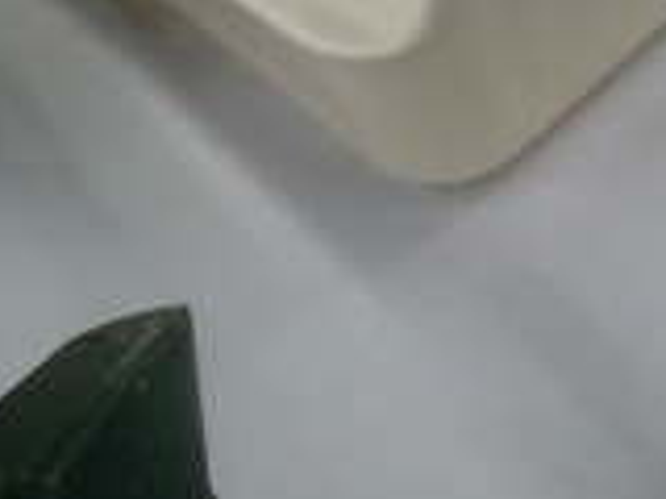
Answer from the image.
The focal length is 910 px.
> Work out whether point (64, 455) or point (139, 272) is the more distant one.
I'd go with point (139, 272).
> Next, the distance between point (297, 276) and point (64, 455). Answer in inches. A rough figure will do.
roughly 5 inches
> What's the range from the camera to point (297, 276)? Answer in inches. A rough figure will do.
I'd estimate 8 inches.
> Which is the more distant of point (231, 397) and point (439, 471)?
Point (231, 397), I'd say.
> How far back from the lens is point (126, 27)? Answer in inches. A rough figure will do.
Point (126, 27) sits about 12 inches away.
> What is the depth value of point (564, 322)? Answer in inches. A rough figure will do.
Its depth is about 7 inches.
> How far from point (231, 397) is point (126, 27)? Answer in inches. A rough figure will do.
Approximately 6 inches.
